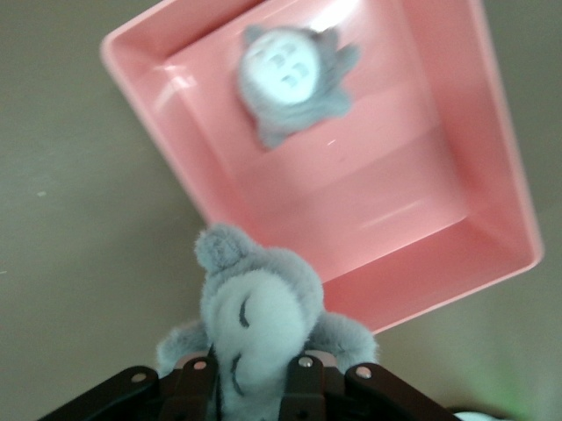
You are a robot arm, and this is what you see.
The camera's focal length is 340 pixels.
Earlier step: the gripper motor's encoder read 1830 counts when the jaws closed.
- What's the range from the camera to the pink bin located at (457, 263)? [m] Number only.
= 0.341
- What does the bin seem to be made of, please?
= Smooth, shiny plastic
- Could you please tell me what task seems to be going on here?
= Putting soft toys into a container
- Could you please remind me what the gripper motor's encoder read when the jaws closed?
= The encoder read 1830 counts when the jaws closed.
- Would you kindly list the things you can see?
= I can see a pink bin, two grey plush toys, a black gripper and a partly visible pale object at the bottom right edge, all over a grey-green surface.
